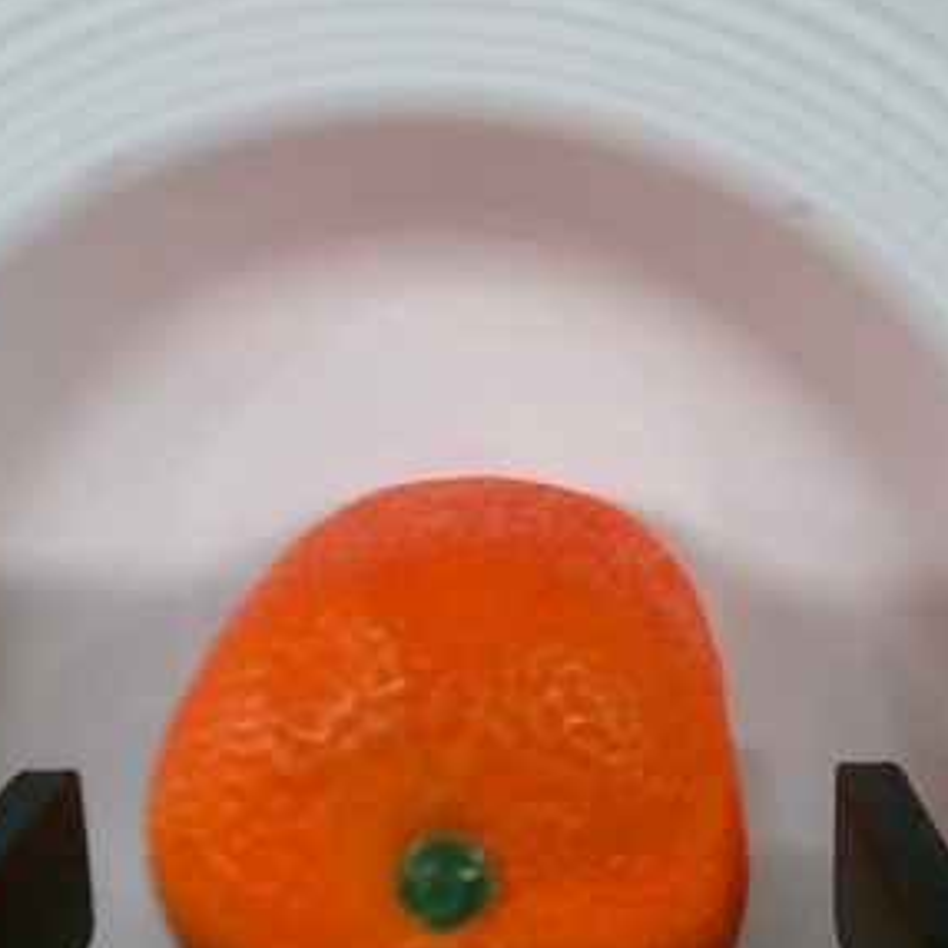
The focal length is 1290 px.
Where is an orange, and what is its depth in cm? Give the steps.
Location: (445, 807)
Opposite edges: (149, 846), (735, 756)
Size in pixels = sqrt((735 - 149)**2 + (846 - 756)**2) = 593 px
Physical size ~ 6.0 cm
Depth = focal length * physical size / size in pixels = 1290 * 6.0 / 593 = 13.1 cm
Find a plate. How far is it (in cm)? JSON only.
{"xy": [283, 167], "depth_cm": 15.5}
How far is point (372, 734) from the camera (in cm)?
12.3
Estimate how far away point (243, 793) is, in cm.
12.4
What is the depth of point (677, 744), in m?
0.128
